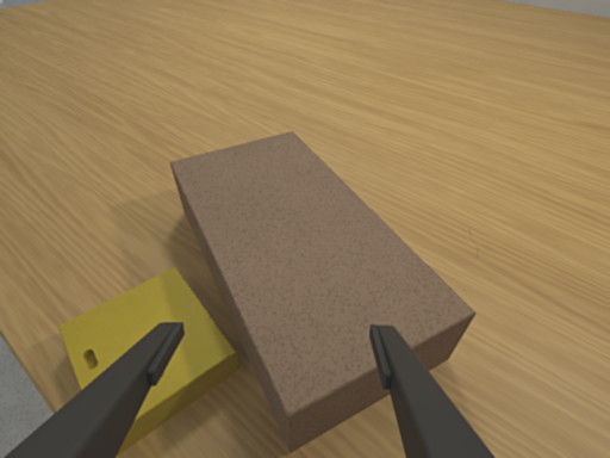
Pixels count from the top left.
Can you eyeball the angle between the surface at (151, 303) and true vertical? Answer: roughly 90°
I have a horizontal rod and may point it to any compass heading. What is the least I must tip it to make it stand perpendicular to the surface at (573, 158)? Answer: roughly 90°
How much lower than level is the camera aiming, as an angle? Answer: roughly 44°
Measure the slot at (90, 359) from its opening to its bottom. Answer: roughly 5 millimetres
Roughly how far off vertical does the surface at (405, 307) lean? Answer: roughly 90°
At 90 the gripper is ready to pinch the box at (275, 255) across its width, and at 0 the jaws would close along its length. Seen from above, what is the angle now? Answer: roughly 61°
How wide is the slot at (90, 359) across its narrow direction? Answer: roughly 5 millimetres
